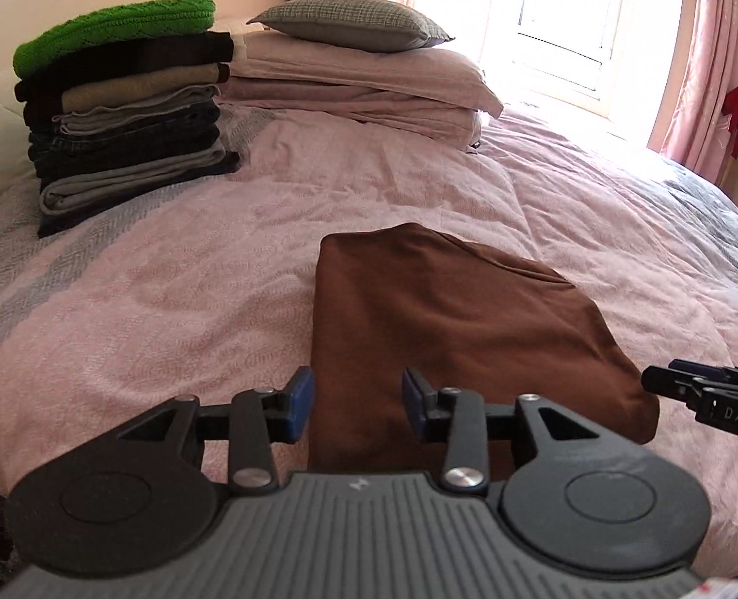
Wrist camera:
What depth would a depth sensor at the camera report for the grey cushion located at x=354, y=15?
24.3 in
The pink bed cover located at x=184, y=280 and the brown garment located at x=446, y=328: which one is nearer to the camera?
The brown garment
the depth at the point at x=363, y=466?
6.3 in
